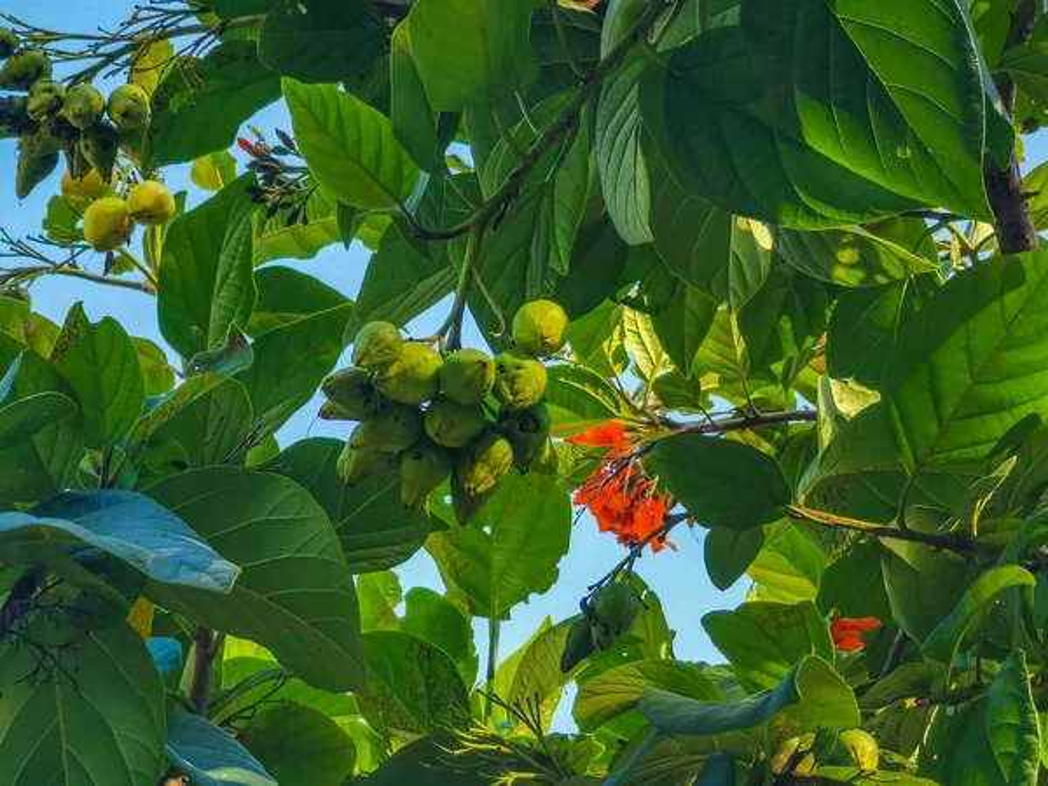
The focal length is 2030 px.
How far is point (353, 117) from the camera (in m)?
0.932
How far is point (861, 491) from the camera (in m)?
1.094
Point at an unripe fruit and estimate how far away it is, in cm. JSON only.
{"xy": [390, 428], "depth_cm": 82.0}
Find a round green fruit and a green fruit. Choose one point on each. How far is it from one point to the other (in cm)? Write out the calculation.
Round green fruit: at (455, 423), depth ≈ 81.4 cm
Green fruit: at (423, 472), depth ≈ 83.0 cm
Offset in the image plane ≈ 2.4 cm
Depth offset = 83.0 - 81.4 = 1.6 cm
Distance = √(offset in the image plane² + depth offset²) = √(2.4² + 1.6²) = 2.9 cm
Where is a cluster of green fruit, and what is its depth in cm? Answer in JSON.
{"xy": [448, 409], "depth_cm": 81.5}
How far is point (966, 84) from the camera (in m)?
0.744
